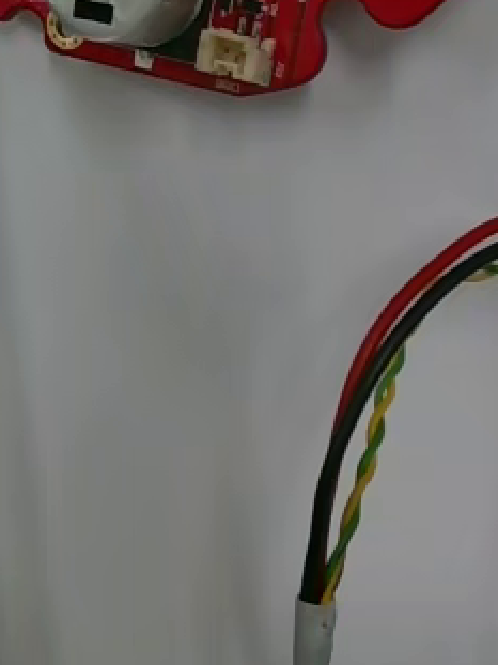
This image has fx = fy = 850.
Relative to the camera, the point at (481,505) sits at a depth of 14.0 centimetres.
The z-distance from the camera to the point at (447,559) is 14.4 centimetres.
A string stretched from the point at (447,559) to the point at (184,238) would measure 7.0 centimetres.
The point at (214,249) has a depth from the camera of 13.1 centimetres.
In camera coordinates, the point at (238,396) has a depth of 13.9 centimetres.
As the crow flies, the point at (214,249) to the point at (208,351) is 1.7 centimetres.
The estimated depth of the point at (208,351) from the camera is 13.7 centimetres.
